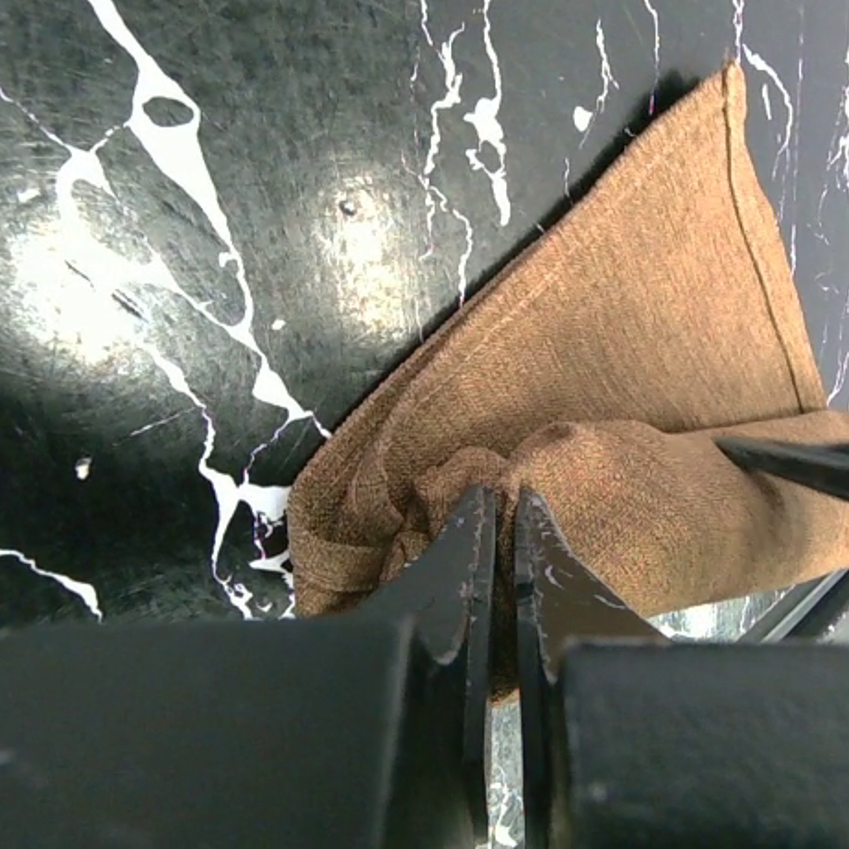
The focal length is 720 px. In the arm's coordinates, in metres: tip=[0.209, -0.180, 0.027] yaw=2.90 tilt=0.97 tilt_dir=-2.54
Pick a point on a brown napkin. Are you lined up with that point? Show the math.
Brown napkin: pixel (641, 337)
Going straight down, the gripper lands at: (511, 506)
Offset right in the picture ~ 0.067 m
Offset up in the picture ~ 0.030 m
Picture right, in the arm's axes = (cos(yaw), sin(yaw)) = (cos(2.90), sin(2.90)) = (-0.971, 0.239)
Picture up, in the arm's axes = (-sin(yaw), cos(yaw)) = (-0.239, -0.971)
Move = offset right * picture right + offset up * picture up = 0.067 * (-0.971, 0.239) + 0.030 * (-0.239, -0.971) = (-0.072, -0.013) m
New position = tip + move = (0.209, -0.180) + (-0.072, -0.013) = (0.137, -0.193) m
Distance to move = sqrt((-0.072)**2 + (-0.013)**2) = 0.073 m
Lined up (within 0.02 m)? 0.073 >= 0.02, so no
